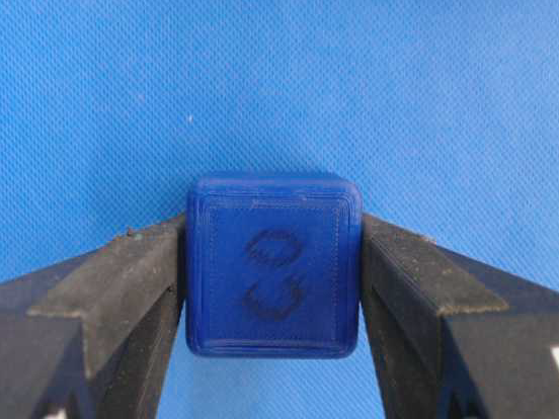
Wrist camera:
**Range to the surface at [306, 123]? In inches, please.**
The camera sees the surface at [306, 123] at a depth of 6.9 in.

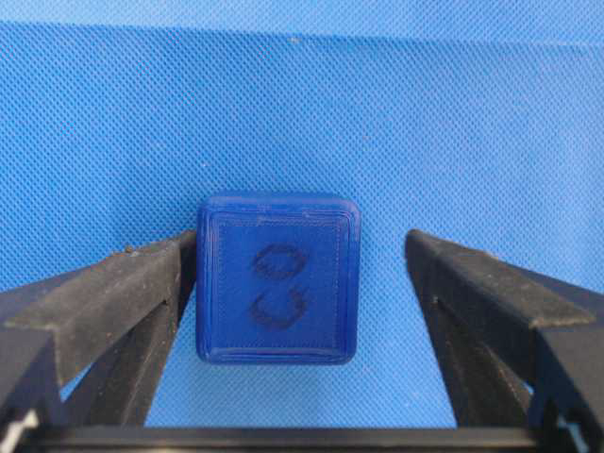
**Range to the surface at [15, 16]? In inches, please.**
The camera sees the surface at [15, 16] at a depth of 6.4 in.

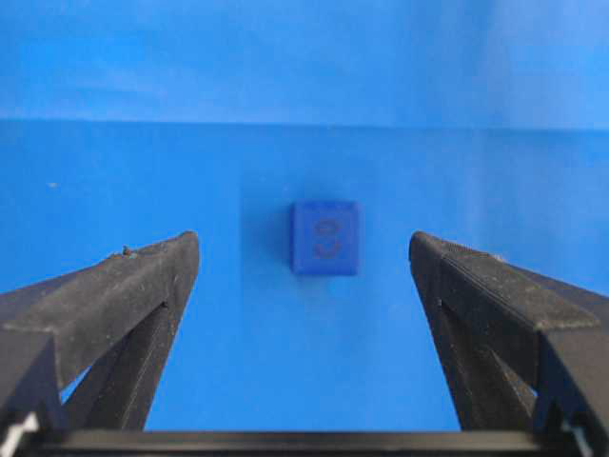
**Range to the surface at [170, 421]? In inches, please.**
The camera sees the surface at [170, 421] at a depth of 14.1 in.

